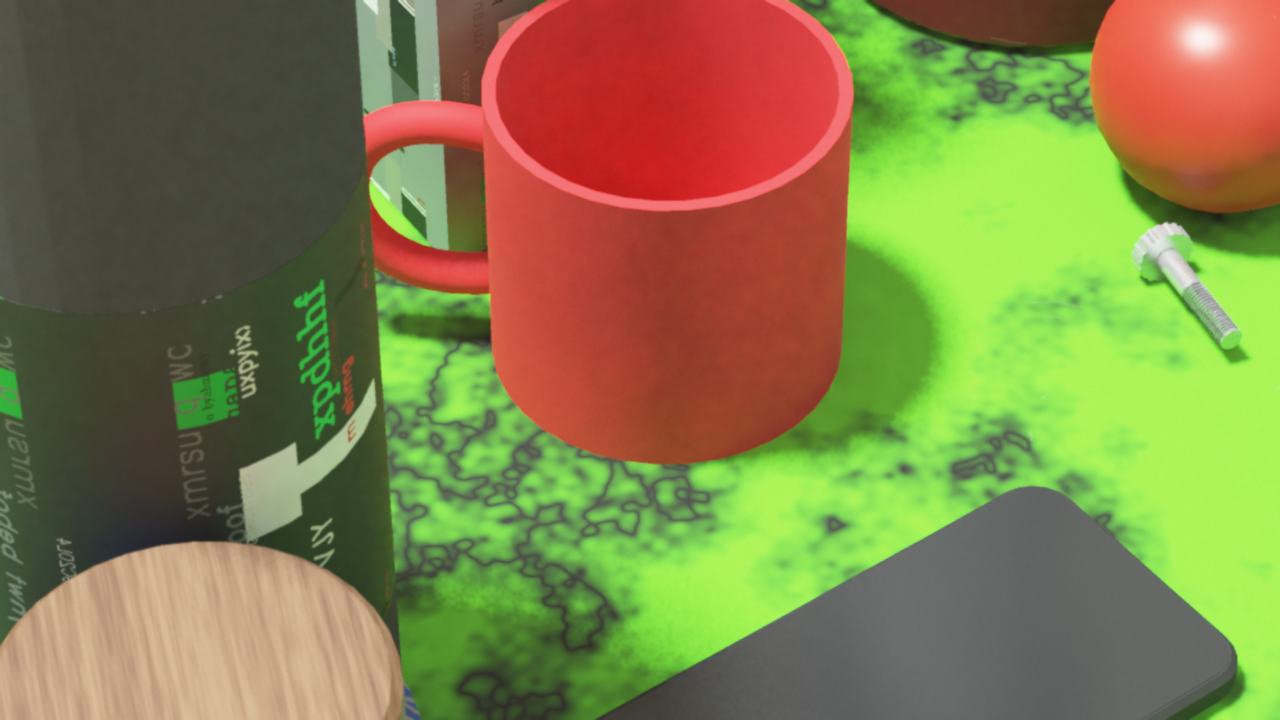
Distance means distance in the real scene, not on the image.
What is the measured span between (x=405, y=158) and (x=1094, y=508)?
0.185 metres

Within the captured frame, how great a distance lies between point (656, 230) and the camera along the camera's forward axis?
0.830 metres

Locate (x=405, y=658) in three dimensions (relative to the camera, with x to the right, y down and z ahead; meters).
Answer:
(-0.050, 0.064, 0.837)

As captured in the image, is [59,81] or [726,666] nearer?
[59,81]

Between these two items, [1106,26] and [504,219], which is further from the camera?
[1106,26]

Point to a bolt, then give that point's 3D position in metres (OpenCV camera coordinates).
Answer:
(1171, 264), at (0.125, -0.022, 0.912)

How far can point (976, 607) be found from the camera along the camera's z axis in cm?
83.5

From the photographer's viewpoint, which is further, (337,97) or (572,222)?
(572,222)

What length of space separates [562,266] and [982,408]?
0.110 meters

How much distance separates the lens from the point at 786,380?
0.874 m

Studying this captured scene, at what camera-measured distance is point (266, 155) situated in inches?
26.69

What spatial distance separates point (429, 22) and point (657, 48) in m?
0.055

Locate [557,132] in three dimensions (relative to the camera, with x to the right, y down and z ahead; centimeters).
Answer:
(-1.9, -5.3, 90.1)

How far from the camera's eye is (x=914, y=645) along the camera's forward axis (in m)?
0.828

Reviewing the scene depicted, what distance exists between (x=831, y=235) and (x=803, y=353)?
0.098ft

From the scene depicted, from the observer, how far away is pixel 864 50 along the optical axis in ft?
3.233

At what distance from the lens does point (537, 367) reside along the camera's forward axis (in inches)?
34.44

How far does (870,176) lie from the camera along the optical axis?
3.118ft
